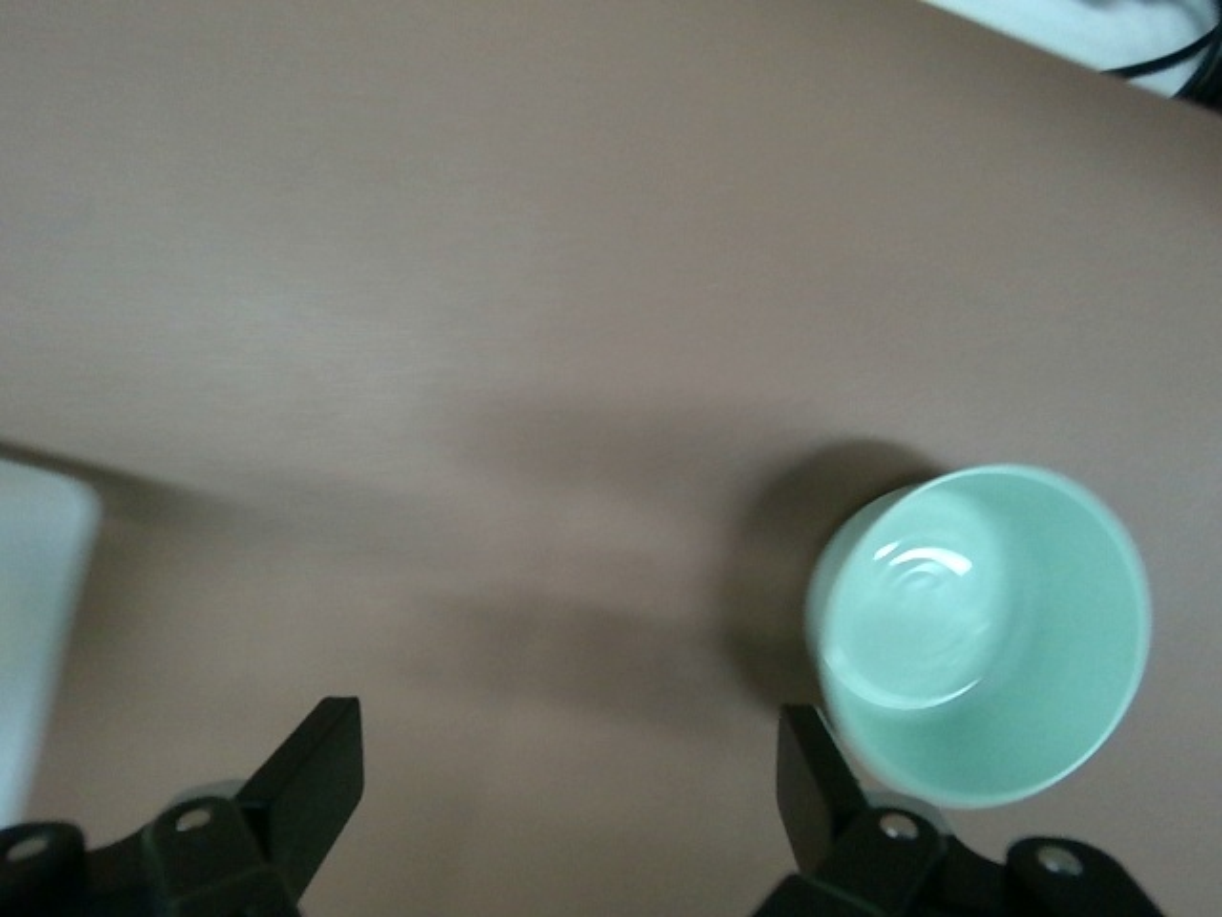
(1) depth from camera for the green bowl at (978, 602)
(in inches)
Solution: 11.8 inches
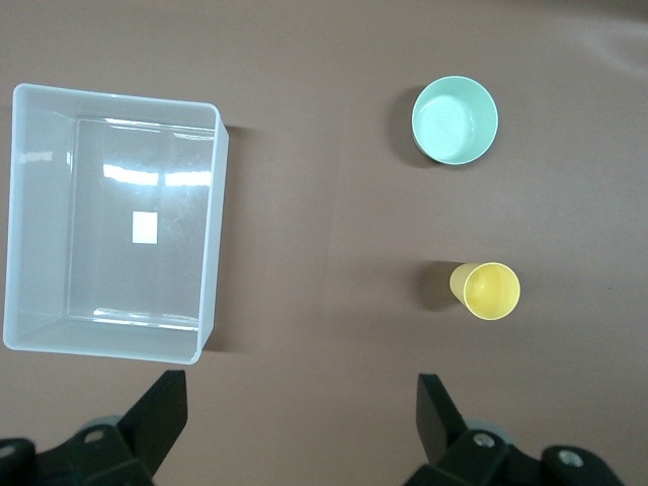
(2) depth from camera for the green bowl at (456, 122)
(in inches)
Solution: 22.8 inches
